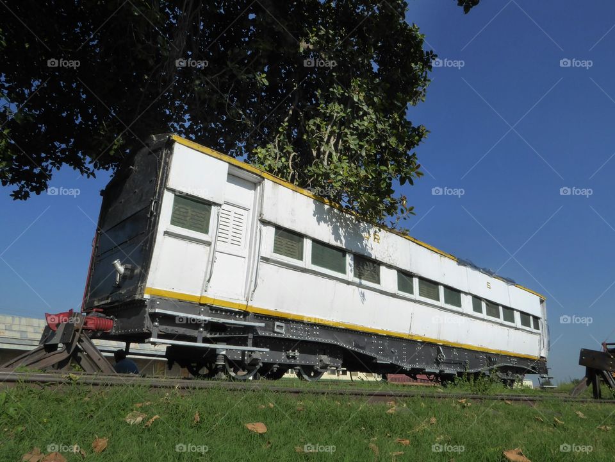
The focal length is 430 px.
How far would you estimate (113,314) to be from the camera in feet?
21.5

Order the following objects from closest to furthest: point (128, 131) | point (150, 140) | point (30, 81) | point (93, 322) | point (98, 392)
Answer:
1. point (98, 392)
2. point (93, 322)
3. point (150, 140)
4. point (30, 81)
5. point (128, 131)

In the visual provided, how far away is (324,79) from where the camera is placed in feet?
39.5

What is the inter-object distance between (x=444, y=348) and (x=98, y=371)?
27.2 feet

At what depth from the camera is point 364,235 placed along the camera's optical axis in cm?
898

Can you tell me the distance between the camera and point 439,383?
1164 centimetres

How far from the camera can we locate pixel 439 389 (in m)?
7.68

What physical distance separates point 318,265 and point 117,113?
745 cm

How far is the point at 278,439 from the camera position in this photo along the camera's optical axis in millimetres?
3295

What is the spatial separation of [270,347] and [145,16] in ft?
23.3

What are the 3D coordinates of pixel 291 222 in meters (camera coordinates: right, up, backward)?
(-0.29, 0.15, -7.57)

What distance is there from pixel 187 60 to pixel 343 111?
4.20 meters

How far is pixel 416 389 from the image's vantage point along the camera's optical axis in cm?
696

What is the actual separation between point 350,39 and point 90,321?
9916 millimetres

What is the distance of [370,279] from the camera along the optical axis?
8914 mm

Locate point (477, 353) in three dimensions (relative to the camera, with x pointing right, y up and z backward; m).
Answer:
(4.83, -3.49, -12.11)

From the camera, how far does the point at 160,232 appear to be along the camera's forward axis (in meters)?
6.09

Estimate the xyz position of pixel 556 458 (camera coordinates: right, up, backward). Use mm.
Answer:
(1985, -1811, -3398)

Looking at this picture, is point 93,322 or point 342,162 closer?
point 93,322

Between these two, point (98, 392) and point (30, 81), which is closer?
point (98, 392)

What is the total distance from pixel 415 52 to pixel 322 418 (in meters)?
12.1

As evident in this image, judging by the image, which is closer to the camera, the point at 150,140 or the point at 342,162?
the point at 150,140

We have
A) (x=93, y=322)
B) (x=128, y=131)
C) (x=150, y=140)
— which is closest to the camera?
(x=93, y=322)
